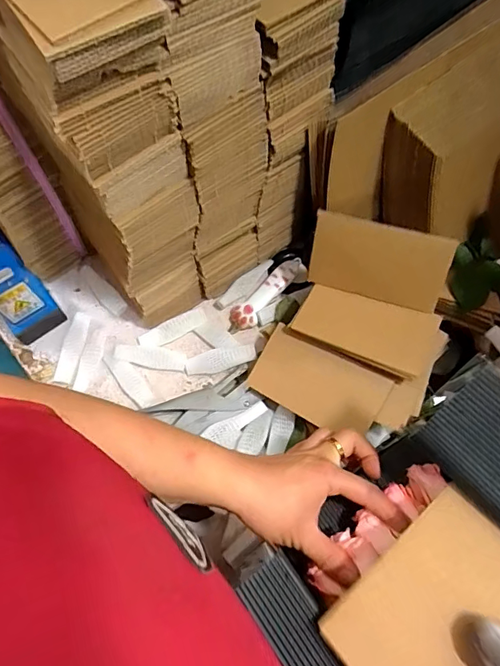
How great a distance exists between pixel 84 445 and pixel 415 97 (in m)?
0.443

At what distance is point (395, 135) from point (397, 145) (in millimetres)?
13

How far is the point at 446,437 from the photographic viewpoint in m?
0.305

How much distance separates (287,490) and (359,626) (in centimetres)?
9.5

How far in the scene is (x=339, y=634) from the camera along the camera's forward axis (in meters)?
0.261

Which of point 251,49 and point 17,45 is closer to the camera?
point 17,45

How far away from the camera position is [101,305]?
57.3 cm

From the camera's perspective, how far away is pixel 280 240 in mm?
575

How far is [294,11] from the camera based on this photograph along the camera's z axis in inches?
13.41

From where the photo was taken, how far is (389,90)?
16.80 inches

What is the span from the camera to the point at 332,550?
0.320 metres

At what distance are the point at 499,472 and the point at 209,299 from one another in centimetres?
38.4

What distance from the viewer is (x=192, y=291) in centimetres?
54.2

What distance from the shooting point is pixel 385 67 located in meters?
0.441

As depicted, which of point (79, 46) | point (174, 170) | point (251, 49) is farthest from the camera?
point (174, 170)

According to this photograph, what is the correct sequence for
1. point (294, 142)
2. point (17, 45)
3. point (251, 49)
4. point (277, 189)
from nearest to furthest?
point (17, 45) → point (251, 49) → point (294, 142) → point (277, 189)

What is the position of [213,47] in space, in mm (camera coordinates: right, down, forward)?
(-26, -204, 318)

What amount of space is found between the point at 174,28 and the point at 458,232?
0.381 m

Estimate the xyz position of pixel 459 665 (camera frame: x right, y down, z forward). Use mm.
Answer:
(121, 191, 256)

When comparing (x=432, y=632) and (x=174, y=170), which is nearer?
(x=432, y=632)

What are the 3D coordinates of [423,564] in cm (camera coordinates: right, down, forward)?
(11.1, 14.9, 28.5)

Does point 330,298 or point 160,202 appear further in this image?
point 330,298

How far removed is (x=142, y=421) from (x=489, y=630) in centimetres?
25.0
